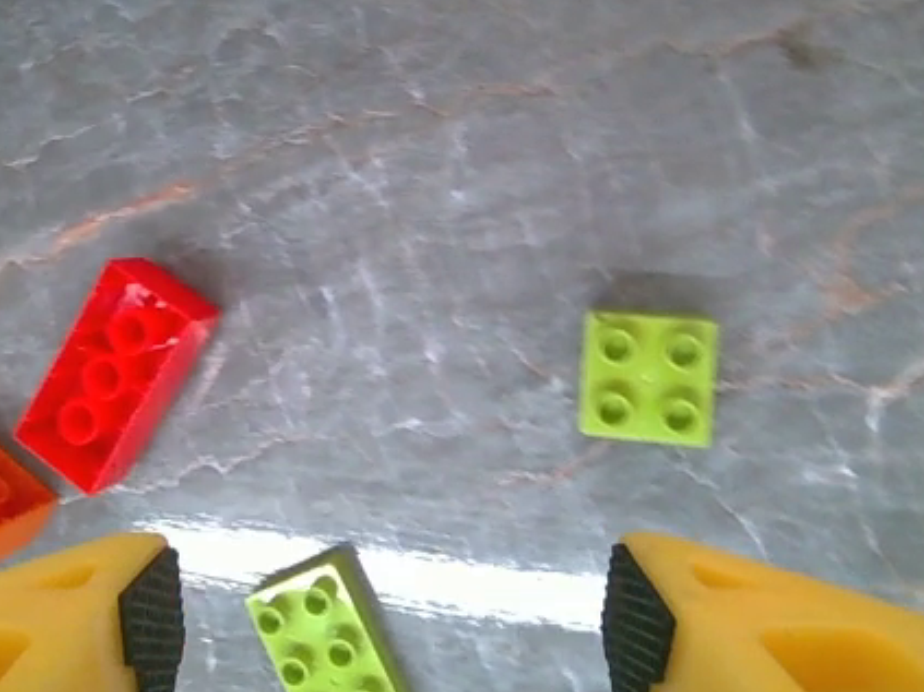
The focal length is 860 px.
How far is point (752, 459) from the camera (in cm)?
22.6
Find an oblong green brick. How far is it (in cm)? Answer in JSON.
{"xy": [337, 662], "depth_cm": 24.5}
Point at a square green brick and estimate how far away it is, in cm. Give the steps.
Position in the image: (649, 376)
Edge pixels: (582, 374), (717, 383)
Apparent span = sqrt((717 - 582)**2 + (383 - 374)**2) = 135 px
Actual span ~ 3.3 cm
Distance = focal length * actual span / apparent span = 860 * 3.3 / 135 = 21.0 cm
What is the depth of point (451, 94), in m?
0.24
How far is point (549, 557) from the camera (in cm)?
24.0
